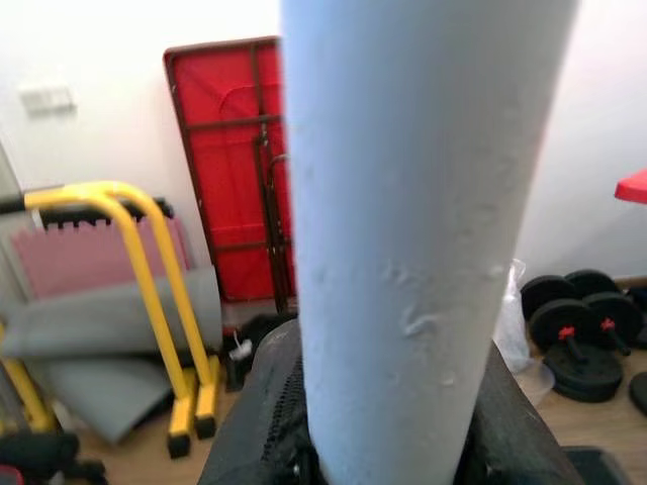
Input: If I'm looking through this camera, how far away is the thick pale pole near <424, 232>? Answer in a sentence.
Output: The z-distance from the camera to the thick pale pole near <424, 232> is 4.9 cm.
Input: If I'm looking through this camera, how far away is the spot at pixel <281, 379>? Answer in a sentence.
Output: The z-distance from the camera to the spot at pixel <281, 379> is 7.3 cm.
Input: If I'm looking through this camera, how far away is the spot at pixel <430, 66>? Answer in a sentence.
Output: The z-distance from the camera to the spot at pixel <430, 66> is 4.3 cm.
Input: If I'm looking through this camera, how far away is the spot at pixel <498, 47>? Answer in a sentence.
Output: The z-distance from the camera to the spot at pixel <498, 47> is 4.2 cm.
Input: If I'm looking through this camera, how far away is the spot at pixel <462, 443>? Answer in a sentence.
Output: The z-distance from the camera to the spot at pixel <462, 443> is 7.0 cm.
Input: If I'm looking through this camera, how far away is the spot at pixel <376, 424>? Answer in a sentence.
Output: The z-distance from the camera to the spot at pixel <376, 424> is 6.2 cm.
